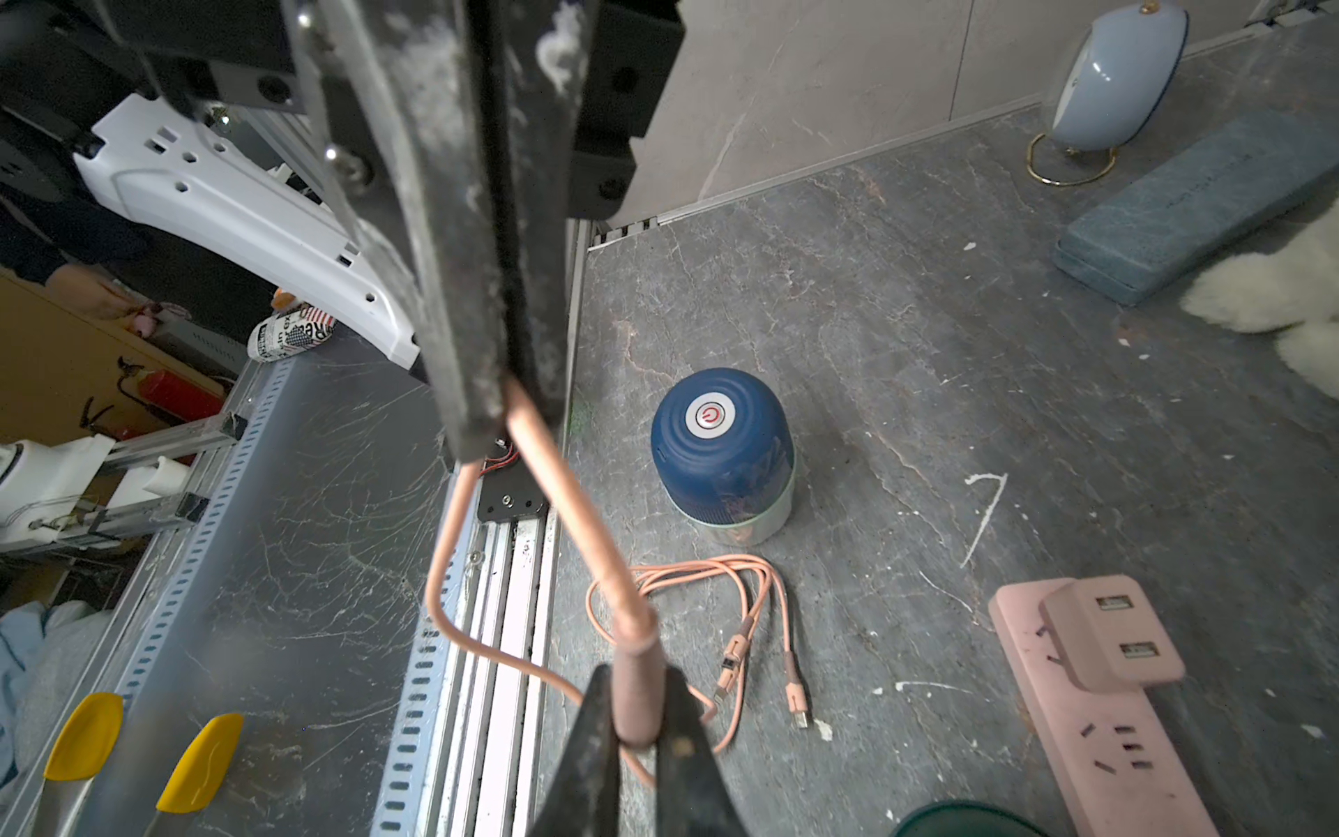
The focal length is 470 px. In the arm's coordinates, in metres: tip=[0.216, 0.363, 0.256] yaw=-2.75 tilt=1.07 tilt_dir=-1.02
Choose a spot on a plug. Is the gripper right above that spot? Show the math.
Plug: pixel (638, 653)
Where the gripper would land: (648, 686)
Error right in the image ≈ 0.008 m (as if seen from straight overhead; perspective puts the point's pixel left of the landing spot)
Error up in the image ≈ 0.001 m
Image right, in the arm's axes = (cos(yaw), sin(yaw)) = (cos(-2.75), sin(-2.75)) = (-0.924, -0.382)
Image up, in the arm's axes = (-sin(yaw), cos(yaw)) = (0.382, -0.924)
Move = error right * image right + error up * image up = 0.008 * (-0.924, -0.382) + 0.001 * (0.382, -0.924) = (-0.007, -0.004) m
Target = tip + move = (0.216, 0.363) + (-0.007, -0.004) = (0.209, 0.359) m
Distance to move = sqrt((-0.007)^2 + (-0.004)^2) = 0.008 m
Lined up (within 0.02 m)? 0.008 < 0.02, so yes
